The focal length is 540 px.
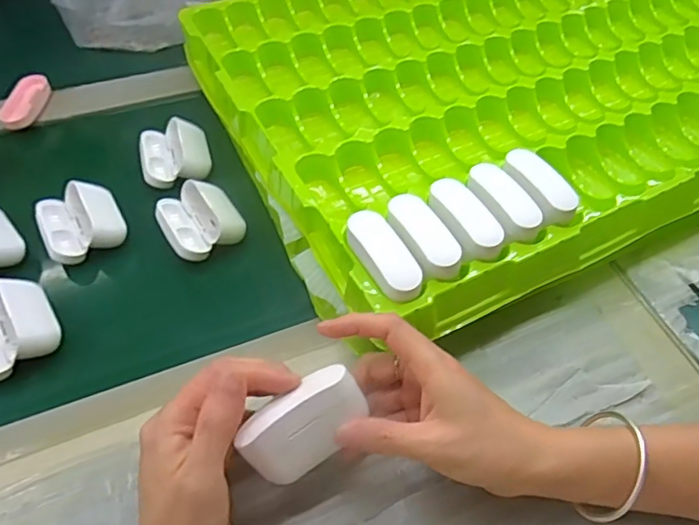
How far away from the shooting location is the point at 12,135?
1.798 feet

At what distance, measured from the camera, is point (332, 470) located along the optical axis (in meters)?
0.321

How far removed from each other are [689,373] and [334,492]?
245 millimetres

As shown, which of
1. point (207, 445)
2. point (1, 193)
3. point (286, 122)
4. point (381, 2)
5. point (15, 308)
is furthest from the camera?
point (381, 2)

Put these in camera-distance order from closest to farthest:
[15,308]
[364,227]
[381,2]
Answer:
[364,227], [15,308], [381,2]

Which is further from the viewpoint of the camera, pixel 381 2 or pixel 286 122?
pixel 381 2

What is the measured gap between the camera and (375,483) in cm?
31.3

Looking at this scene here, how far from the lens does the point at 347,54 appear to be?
1.688 feet

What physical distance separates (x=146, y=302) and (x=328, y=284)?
14.4 cm

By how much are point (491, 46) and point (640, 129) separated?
0.161 m

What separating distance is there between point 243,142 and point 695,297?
0.369 meters

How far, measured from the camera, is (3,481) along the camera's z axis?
1.104 feet

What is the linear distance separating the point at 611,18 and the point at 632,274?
11.86 inches

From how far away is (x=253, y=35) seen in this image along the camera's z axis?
21.52 inches

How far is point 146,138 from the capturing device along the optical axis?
1.684 feet

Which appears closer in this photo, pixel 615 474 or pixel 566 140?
pixel 615 474

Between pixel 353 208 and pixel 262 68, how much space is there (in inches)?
7.07

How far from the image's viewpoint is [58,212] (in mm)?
464

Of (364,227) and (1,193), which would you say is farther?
(1,193)

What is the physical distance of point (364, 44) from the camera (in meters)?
0.519

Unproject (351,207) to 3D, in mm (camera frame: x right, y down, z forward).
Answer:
(4, -39, 394)

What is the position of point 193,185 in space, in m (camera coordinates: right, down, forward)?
(-0.118, -0.059, 0.452)

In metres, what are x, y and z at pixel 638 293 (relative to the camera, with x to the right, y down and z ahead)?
(0.219, 0.023, 0.380)
